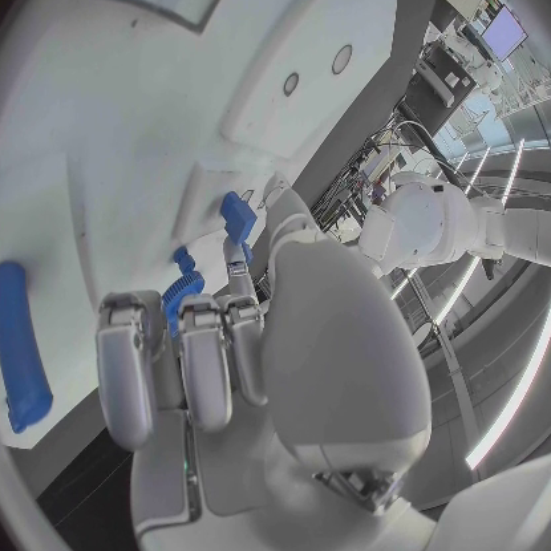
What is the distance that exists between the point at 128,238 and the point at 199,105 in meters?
0.068

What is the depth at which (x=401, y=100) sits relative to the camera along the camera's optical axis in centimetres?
32.1

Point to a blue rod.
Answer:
[20, 361]

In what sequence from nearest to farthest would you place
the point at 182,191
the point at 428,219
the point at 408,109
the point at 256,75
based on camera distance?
the point at 256,75
the point at 182,191
the point at 428,219
the point at 408,109

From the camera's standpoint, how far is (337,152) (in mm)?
302

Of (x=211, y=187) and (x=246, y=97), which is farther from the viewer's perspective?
(x=211, y=187)

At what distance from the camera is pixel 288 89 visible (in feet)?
0.282

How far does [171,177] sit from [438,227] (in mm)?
259

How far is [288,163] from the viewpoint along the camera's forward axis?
170mm

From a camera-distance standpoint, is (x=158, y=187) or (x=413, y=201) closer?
(x=158, y=187)

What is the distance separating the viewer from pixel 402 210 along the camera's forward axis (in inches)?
6.58

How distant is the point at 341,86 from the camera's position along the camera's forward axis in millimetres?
119

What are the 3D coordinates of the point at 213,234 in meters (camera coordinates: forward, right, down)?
(0.166, -0.060, -0.032)

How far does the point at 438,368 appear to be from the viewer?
7.146ft

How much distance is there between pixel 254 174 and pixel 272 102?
0.053m

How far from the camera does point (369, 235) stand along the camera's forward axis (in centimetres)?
17.3

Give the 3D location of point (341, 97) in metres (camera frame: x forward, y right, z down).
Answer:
(0.137, 0.064, -0.142)

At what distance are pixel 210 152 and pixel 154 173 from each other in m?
0.034
